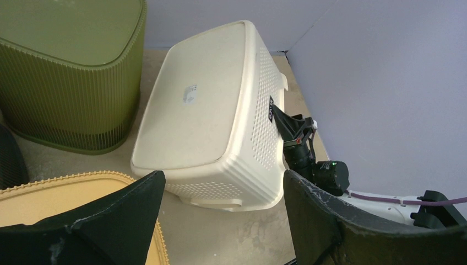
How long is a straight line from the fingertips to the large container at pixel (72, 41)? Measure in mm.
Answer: 305 mm.
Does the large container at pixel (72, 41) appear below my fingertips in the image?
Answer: No.
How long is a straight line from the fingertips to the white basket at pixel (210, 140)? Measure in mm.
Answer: 229 mm.
